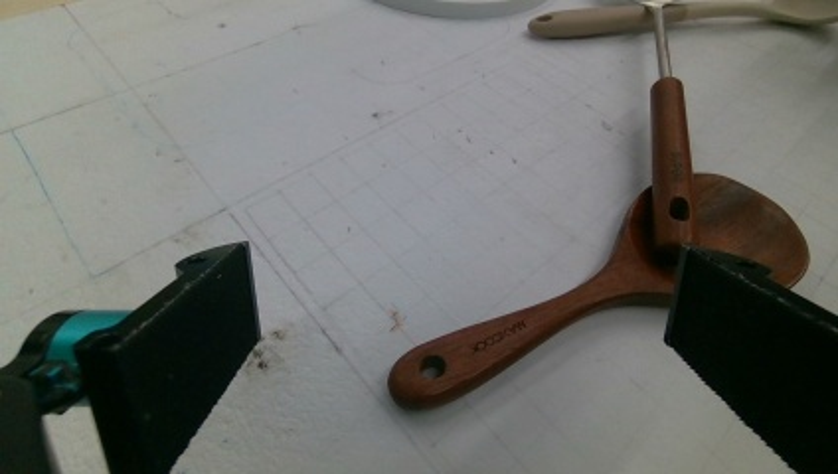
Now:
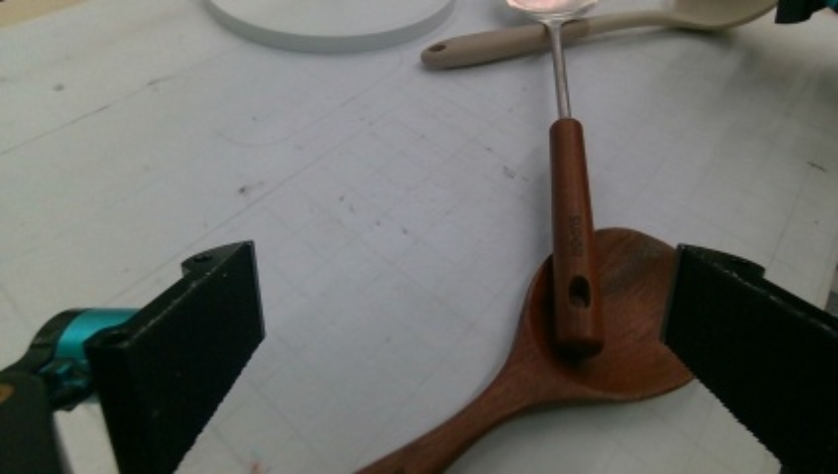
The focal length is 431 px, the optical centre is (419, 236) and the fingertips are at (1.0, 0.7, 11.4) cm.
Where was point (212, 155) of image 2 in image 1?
[348, 86]
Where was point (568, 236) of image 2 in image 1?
[669, 167]
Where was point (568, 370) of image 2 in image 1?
[663, 273]
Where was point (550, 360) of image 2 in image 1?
[648, 263]
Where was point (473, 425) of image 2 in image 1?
[582, 299]
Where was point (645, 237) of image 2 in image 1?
[737, 185]
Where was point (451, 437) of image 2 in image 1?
[563, 306]
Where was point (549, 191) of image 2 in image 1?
[648, 136]
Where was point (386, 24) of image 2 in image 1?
out of view
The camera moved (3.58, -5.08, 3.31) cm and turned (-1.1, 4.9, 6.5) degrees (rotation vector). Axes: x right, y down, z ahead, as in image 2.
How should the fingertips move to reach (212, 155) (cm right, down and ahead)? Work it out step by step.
Match in image 1: (348, 86)
Lens distortion: small
Corrected for the turn = (348, 86) rotated by (1.1, -4.9, -6.5) degrees = (291, 85)
Parallax in x = 291 - 212 = 79 px
Pixels from centre = 291 - 419 = -128 px
Depth = (focal length * move right - pixels from centre * move ahead) / parallax = (431 * 3.58 - (-128) * 3.31) / 79 = (1542.98 - (-423.68)) / 79 = 1966.66 / 79 = 24.9 cm
Right of the camera = (x - centre x) * depth / focal length = (212 - 419) * 24.9 / 431 = -12.0 cm
Down from the camera = (y - centre y) * depth / focal length = (155 - 236) * 24.9 / 431 = -4.7 cm
From the fingertips = (right, down, depth) - fingertips = (-12.0, -4.7, 24.9) - (1.0, 0.7, 11.4) = (-13.0, -5.4, 13.5) cm
Between the fingers? no
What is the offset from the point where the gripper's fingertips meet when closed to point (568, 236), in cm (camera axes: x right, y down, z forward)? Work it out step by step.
Match in image 1: (669, 167)
Lens distortion: small
Corrected for the turn = (669, 167) rotated by (1.1, -4.9, -6.5) degrees = (614, 137)
Parallax in y = 137 - 236 = -99 px
Pixels from centre = 137 - 236 = -99 px
Depth = (focal length * move down - pixels from centre * move ahead) / parallax = (431 * (-5.08) - (-99) * 3.31) / (-99) = (-2189.48 - (-327.69)) / (-99) = -1861.79 / (-99) = 18.8 cm
Right of the camera = (x - centre x) * depth / focal length = (568 - 419) * 18.8 / 431 = 6.5 cm
Down from the camera = (y - centre y) * depth / focal length = (236 - 236) * 18.8 / 431 = 0.0 cm
From the fingertips = (right, down, depth) - fingertips = (6.5, 0.0, 18.8) - (1.0, 0.7, 11.4) = (5.5, -0.7, 7.4) cm
Between the fingers? no
